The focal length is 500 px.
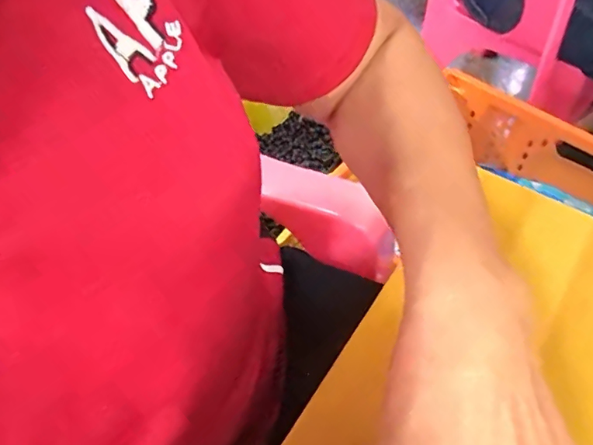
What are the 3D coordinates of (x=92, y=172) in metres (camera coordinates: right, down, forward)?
(-0.074, -0.018, 0.194)

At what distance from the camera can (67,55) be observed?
7.26 inches

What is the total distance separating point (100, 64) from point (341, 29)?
0.474ft

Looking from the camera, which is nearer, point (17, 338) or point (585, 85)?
point (17, 338)

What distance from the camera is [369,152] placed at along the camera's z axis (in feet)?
0.921

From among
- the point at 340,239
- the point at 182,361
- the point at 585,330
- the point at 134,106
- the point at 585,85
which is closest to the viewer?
the point at 134,106

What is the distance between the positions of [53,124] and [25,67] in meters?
0.019

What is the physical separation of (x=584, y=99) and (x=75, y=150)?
3.147 ft

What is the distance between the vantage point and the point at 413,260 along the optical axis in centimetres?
20.9

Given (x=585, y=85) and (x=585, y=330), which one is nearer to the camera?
(x=585, y=330)

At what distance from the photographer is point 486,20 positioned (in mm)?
901

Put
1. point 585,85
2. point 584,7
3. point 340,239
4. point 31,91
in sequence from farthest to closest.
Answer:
point 585,85, point 584,7, point 340,239, point 31,91

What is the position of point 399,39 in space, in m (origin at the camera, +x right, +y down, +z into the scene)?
(0.064, -0.113, 0.307)

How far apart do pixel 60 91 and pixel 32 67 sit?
11 mm

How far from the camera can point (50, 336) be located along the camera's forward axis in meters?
0.199

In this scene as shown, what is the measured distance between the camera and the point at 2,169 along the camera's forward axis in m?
0.172

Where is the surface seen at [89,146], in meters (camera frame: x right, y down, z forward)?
(-0.075, -0.028, 0.192)

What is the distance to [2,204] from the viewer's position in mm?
173

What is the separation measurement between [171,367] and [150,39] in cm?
16.2

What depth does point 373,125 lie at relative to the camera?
0.281 meters

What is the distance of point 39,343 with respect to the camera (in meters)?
0.197

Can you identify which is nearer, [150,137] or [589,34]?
[150,137]
